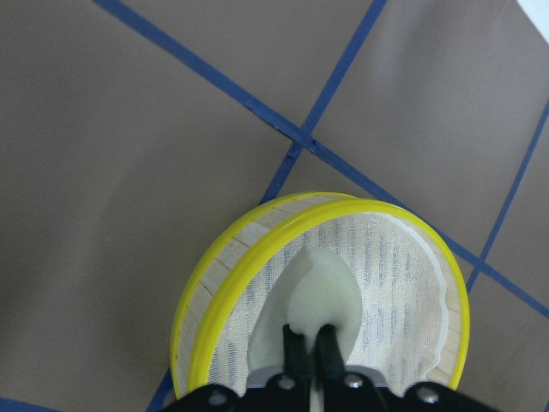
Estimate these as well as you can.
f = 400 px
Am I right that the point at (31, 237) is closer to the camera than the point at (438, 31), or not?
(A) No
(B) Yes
B
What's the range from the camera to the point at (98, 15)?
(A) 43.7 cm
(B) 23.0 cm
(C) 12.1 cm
B
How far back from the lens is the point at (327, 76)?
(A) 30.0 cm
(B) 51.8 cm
A
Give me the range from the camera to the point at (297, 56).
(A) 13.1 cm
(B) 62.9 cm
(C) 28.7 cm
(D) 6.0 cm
C
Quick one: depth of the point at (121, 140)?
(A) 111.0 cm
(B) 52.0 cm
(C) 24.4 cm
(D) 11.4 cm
C
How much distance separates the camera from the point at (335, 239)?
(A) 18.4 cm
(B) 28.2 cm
B
